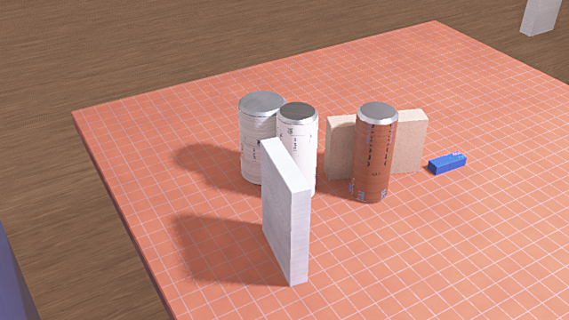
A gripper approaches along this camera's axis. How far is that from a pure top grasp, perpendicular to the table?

54 deg

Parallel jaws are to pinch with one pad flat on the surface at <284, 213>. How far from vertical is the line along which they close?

90 deg

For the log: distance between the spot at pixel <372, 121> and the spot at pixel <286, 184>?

17cm

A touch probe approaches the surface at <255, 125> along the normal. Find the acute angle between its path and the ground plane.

0 deg

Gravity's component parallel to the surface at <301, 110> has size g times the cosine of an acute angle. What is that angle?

90 deg

